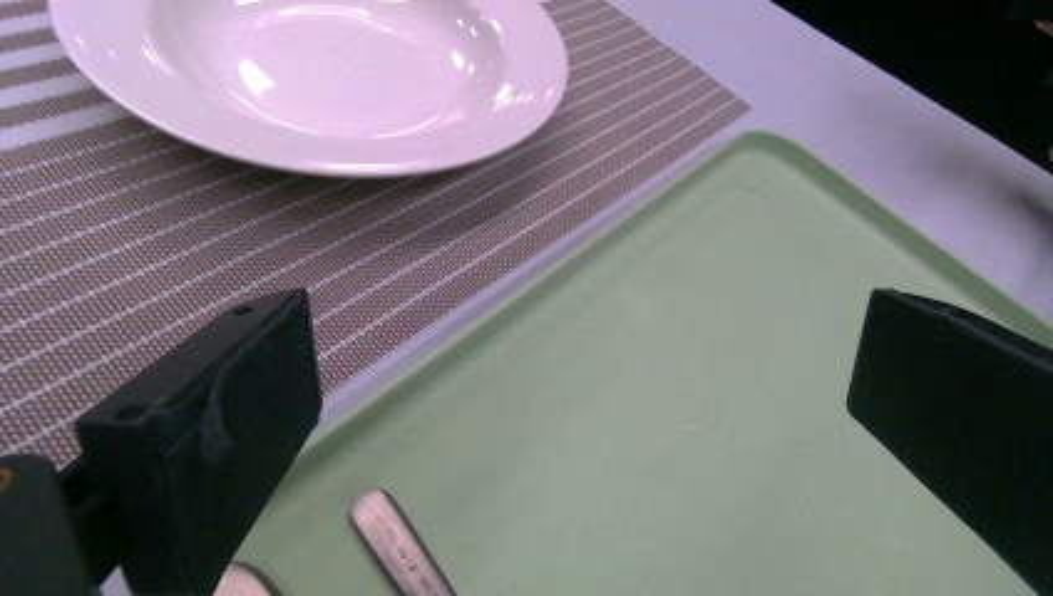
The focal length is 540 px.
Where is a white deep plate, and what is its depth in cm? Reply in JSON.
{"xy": [331, 88], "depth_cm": 25.4}
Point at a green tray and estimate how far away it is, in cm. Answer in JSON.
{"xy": [619, 450], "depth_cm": 19.1}
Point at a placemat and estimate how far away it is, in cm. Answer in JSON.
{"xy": [155, 229], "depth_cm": 19.5}
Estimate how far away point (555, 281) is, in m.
0.220
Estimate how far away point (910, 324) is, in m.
0.081
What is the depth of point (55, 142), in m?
0.205
